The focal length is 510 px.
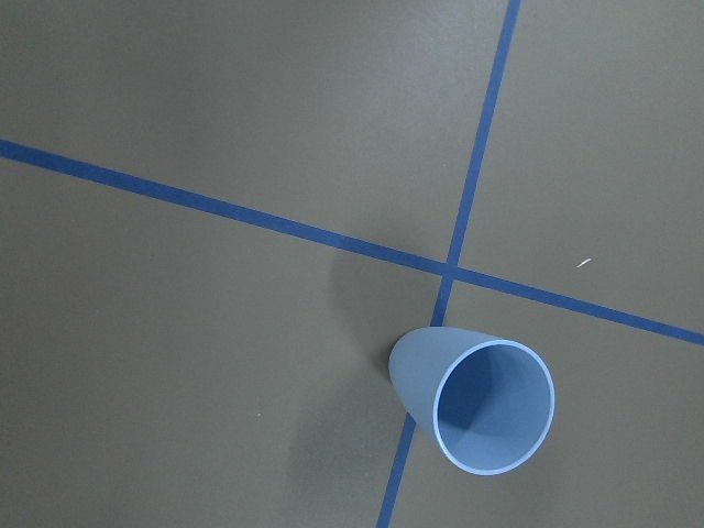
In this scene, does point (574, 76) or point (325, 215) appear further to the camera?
point (574, 76)

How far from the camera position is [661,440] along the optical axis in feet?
1.553

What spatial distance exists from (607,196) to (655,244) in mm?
68

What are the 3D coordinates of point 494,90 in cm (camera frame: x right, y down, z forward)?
(11.0, -13.7, 39.7)

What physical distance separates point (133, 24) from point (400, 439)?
0.343 meters

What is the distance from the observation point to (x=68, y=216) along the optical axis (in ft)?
1.040

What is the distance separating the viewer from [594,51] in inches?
16.61

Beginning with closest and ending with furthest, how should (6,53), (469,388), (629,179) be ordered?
(6,53)
(469,388)
(629,179)

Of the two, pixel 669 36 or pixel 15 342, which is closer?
pixel 15 342

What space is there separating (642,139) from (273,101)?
1.049ft

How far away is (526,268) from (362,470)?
205 mm

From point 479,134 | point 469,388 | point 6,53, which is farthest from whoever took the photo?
point 479,134

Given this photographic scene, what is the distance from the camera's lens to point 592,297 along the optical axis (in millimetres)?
438

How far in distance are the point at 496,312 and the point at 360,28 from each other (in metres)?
0.239

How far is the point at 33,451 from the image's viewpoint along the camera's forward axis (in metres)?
0.320

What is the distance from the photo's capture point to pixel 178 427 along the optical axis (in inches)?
13.60

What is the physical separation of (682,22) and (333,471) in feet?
1.579

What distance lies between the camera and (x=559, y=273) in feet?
1.400

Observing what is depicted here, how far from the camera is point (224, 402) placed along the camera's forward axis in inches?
13.90

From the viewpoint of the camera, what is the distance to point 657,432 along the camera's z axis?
0.471m

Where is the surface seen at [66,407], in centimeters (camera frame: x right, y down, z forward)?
(-18.2, 8.9, 32.4)

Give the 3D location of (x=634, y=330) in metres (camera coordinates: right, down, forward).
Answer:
(0.250, 0.057, 0.455)

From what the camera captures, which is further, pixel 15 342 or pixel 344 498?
pixel 344 498
